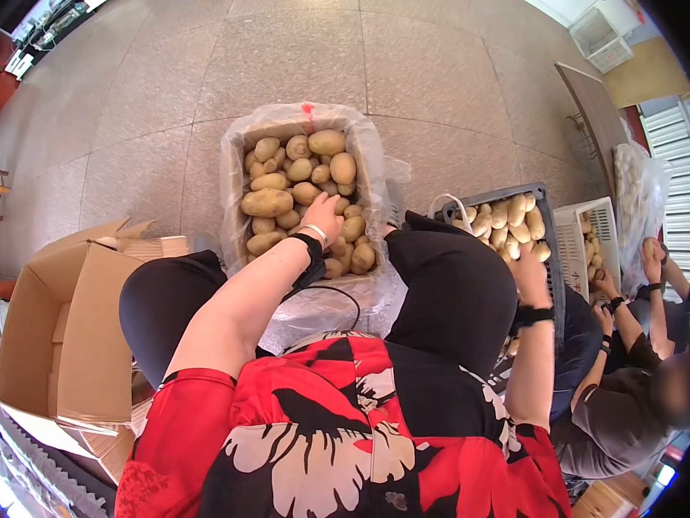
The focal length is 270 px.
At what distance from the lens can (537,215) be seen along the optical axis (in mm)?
555

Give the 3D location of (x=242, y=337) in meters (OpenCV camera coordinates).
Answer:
(-0.117, 0.090, 0.280)

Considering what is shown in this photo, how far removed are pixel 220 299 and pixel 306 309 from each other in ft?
1.18

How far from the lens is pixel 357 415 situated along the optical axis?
19.0cm

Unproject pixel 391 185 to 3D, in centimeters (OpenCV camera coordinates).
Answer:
(13.8, -21.3, 74.6)

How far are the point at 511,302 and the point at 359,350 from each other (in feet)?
0.77

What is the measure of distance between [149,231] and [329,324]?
0.67 m

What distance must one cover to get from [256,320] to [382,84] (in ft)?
2.80

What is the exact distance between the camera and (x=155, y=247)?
1.761 ft

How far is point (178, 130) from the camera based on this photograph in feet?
2.35

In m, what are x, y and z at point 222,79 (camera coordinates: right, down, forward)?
(-0.428, -0.656, 0.718)

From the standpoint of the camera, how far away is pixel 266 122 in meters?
0.55

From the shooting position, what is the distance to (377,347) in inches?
11.00

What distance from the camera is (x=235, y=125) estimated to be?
542mm

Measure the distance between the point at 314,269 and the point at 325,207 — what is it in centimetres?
12.7

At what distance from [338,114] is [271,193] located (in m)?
0.25

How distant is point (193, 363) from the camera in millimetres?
206

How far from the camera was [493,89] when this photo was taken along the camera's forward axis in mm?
813
